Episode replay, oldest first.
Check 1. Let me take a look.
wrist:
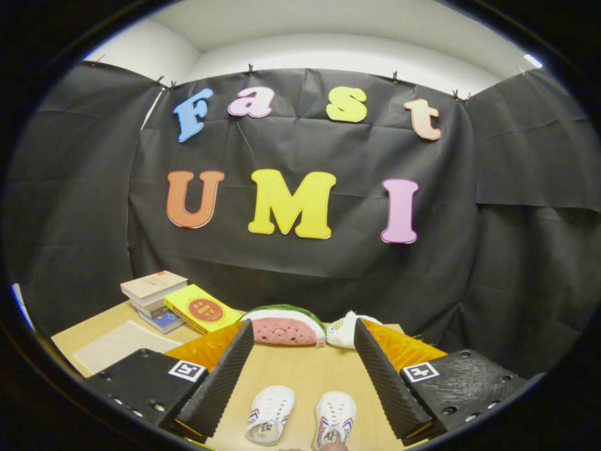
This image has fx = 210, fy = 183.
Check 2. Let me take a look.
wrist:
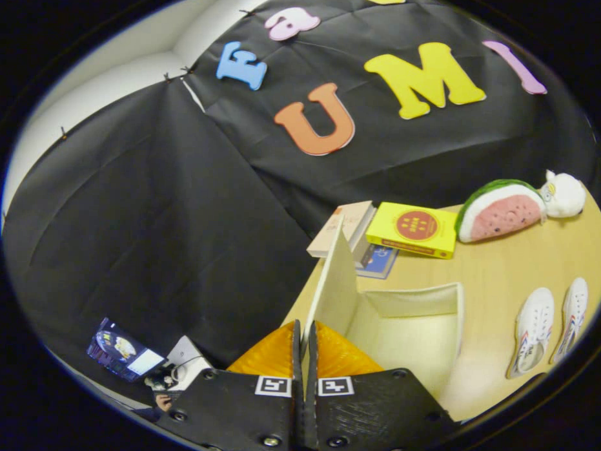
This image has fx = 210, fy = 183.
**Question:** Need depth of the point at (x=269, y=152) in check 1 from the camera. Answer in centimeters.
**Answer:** 87.8

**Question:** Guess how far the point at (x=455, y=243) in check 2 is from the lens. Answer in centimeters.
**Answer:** 48.9

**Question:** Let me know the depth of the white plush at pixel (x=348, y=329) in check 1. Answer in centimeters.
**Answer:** 54.7

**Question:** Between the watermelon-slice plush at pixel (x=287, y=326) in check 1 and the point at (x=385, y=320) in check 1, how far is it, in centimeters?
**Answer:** 52.5

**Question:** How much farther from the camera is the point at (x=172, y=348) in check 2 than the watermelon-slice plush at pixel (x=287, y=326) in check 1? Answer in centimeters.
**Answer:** 14.2

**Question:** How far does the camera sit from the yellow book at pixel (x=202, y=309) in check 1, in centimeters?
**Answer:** 61.2

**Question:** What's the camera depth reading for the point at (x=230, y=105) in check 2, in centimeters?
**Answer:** 84.4

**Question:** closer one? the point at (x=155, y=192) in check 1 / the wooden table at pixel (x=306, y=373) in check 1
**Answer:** wooden table at pixel (x=306, y=373) in check 1

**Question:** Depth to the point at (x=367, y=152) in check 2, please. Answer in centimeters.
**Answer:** 75.4

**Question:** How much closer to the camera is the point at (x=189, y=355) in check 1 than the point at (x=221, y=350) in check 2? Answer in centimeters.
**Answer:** 75.9

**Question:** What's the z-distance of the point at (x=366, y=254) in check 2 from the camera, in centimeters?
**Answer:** 61.6

